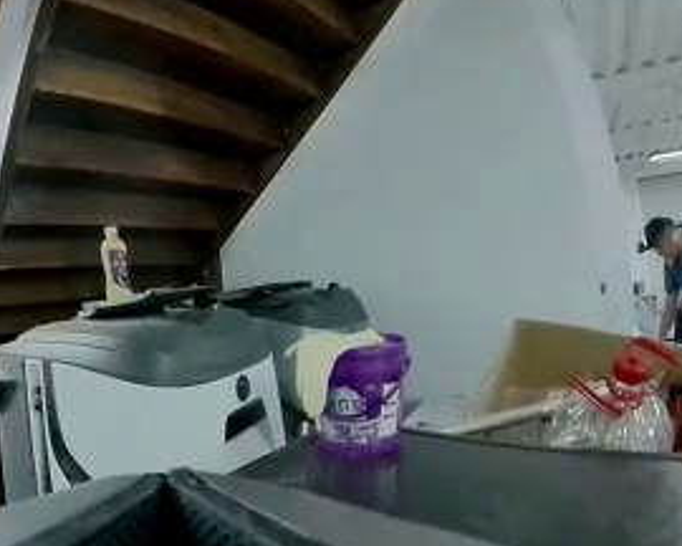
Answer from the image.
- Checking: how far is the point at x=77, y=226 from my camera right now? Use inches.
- The point at x=77, y=226 sits about 51.3 inches away.
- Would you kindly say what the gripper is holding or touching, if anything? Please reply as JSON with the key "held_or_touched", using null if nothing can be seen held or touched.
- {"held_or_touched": null}
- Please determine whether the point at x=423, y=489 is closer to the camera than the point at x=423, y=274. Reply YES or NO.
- YES
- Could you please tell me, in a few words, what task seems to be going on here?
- Unclear, possibly cleaning
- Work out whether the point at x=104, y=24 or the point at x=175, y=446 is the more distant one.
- The point at x=104, y=24 is further away.
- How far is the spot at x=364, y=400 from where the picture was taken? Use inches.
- 22.8 inches.
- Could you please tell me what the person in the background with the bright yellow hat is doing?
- The person's hat is actually dark rather than bright yellow, and they appear to be leaning or looking downward.
